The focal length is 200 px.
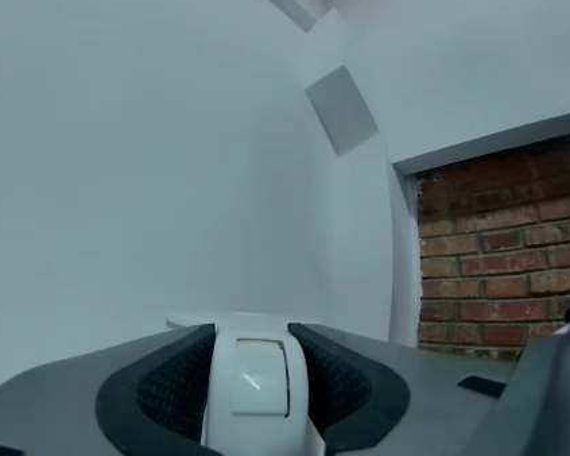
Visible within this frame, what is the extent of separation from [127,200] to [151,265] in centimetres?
8.9

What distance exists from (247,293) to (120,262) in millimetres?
195

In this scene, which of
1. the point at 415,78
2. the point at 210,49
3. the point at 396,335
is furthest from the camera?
the point at 415,78

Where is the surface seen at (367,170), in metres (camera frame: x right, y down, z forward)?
(0.222, -0.151, 0.531)

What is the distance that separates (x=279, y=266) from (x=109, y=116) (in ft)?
1.203

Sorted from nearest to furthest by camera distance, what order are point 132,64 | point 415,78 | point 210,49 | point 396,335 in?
point 132,64 < point 210,49 < point 396,335 < point 415,78

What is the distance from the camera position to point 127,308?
0.624 feet

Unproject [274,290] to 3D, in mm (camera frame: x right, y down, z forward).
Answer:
(-18, 114, 362)

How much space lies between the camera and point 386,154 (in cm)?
51.5

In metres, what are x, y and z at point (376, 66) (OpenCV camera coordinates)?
(0.361, -0.588, 0.627)

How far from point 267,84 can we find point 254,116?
13.2 centimetres

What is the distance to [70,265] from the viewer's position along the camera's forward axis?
150 mm

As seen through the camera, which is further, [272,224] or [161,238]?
[272,224]

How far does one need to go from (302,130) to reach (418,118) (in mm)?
335

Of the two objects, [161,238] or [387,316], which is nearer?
[161,238]

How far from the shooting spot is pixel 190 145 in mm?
279

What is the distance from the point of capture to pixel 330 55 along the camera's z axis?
50.7cm

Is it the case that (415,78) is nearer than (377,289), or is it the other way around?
(377,289)

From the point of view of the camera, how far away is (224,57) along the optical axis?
1.151 ft

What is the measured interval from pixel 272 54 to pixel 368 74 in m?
0.326

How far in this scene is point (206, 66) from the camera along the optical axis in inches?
12.47

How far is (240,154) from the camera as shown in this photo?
1.139 feet

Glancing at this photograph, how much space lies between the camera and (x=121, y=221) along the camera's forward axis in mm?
199
